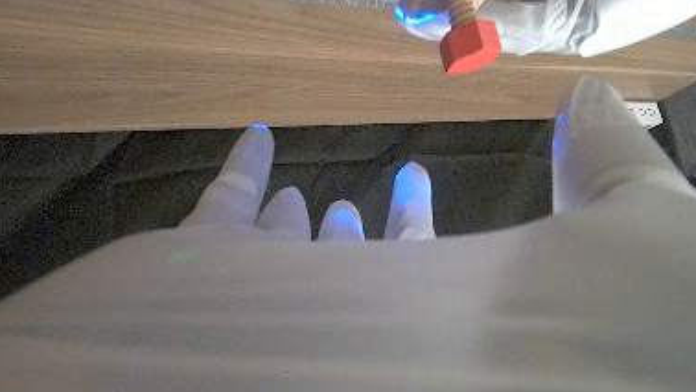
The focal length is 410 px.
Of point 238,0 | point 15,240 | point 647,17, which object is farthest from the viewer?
point 15,240

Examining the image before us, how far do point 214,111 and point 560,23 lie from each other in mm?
444

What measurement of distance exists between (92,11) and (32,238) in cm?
27.6

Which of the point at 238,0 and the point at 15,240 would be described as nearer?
the point at 238,0

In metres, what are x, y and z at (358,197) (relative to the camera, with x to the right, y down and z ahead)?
(0.019, 0.003, 0.633)

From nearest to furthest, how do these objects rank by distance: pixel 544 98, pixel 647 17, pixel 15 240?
pixel 647 17 → pixel 15 240 → pixel 544 98

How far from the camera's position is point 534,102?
693 mm

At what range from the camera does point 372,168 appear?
65.4 centimetres

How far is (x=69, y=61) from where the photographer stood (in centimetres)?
41.1

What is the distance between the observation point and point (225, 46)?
426 millimetres

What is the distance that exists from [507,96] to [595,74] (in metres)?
0.143

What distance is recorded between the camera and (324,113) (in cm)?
59.6

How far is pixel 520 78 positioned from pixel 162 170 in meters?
0.517

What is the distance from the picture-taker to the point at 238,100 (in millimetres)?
522

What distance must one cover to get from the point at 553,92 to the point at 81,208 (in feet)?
2.310

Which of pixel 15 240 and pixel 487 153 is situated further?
pixel 487 153

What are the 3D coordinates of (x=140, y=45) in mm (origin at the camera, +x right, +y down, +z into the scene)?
(-191, -130, 405)

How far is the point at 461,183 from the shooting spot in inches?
27.66

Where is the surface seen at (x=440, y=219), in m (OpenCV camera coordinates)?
(0.157, 0.037, 0.672)

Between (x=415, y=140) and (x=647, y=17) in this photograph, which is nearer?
(x=647, y=17)

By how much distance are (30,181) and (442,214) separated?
552 mm

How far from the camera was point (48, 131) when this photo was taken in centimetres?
51.8

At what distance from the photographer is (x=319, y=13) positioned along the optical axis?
40.1 centimetres
